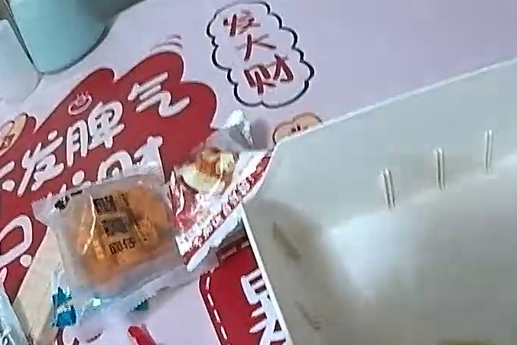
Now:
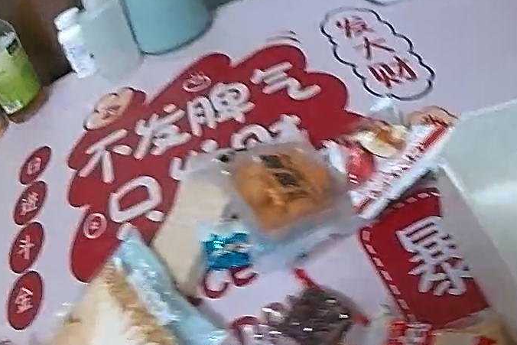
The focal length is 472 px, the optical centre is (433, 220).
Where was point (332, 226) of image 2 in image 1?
[163, 277]
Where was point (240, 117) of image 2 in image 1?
[109, 142]
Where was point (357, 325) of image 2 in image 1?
out of view
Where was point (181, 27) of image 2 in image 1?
[73, 42]
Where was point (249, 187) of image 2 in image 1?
[80, 236]
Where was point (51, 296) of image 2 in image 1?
out of view
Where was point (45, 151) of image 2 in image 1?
out of view
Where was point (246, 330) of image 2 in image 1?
out of view
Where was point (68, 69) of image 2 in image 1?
out of view
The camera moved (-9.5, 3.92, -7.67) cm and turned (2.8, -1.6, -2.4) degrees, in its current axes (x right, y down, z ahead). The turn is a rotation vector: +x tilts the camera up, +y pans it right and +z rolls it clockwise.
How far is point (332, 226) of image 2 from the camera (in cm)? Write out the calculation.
In image 1: (163, 277)
Lens distortion: too large to triangulate
Estimated depth ≈ 34.4 cm
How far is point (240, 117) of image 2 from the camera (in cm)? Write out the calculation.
In image 1: (109, 142)
Lens distortion: too large to triangulate
Estimated depth ≈ 46.2 cm
